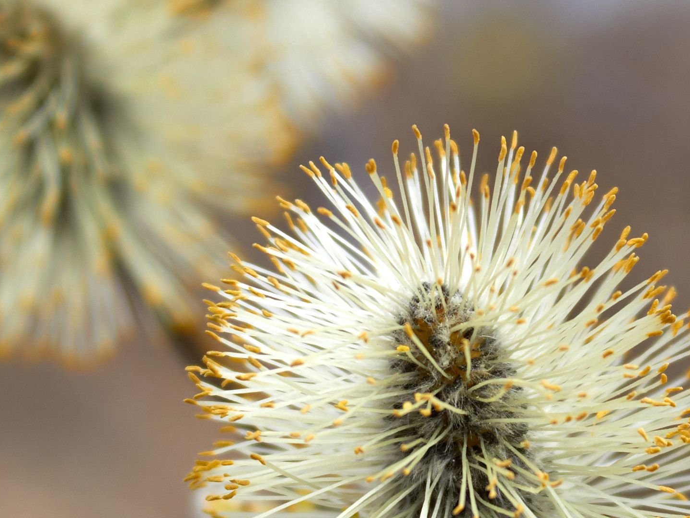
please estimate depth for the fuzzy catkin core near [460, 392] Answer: Close to 4.5 cm.
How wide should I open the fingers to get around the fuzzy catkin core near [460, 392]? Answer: Roughly 0.7 cm.
